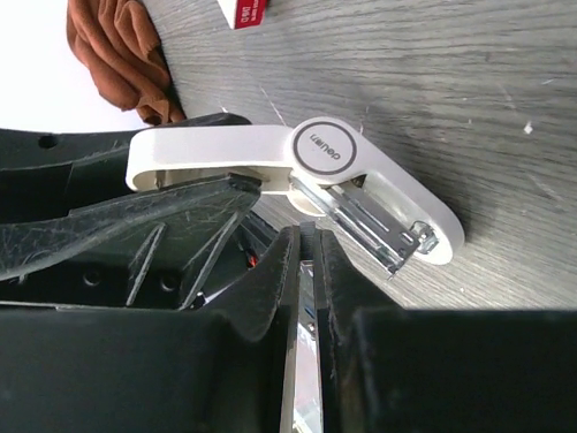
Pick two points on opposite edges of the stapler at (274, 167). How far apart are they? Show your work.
Physical size ≈ 10.6 cm
Endpoints: (155, 129), (460, 227)
Size in the image = √((460 − 155)² + (227 − 129)²) = 320 px
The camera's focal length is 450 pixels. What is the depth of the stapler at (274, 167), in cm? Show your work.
Distance = focal length × physical size / size in the image = 450 × 10.6 / 320 = 14.9 cm
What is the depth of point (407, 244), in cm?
14.4
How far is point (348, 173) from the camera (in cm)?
14.7
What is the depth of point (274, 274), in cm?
10.1
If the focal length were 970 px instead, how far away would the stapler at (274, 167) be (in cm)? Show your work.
Distance = focal length × physical size / size in the image = 970 × 10.6 / 320 = 32.1 cm
